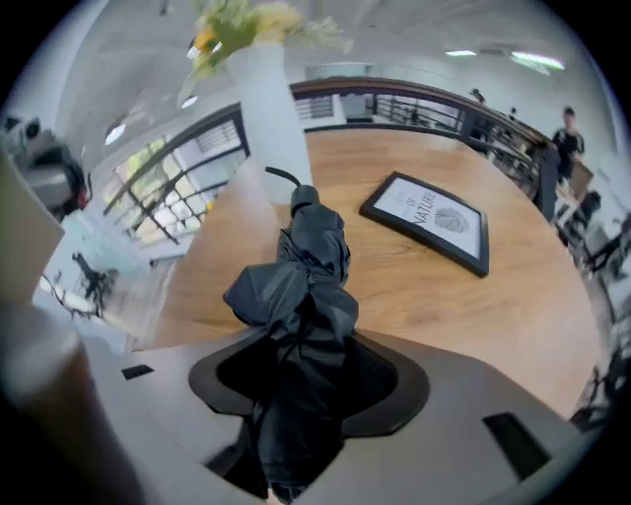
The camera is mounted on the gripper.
If I'm looking through this camera, how far away is the umbrella at (311, 286)? Roughly is fine. -> approximately 104 mm
Which lies at the greater depth: point (317, 267) or point (196, 265)? -> point (196, 265)
Measure the umbrella at (311, 286) to point (196, 265), straight line. Roughly is fine. -> approximately 228 mm
How far does point (341, 215) lie from the point of view of this shot? Roughly is fine. -> approximately 231 mm
please estimate depth for point (246, 222)
Roughly is fine. -> approximately 257 mm
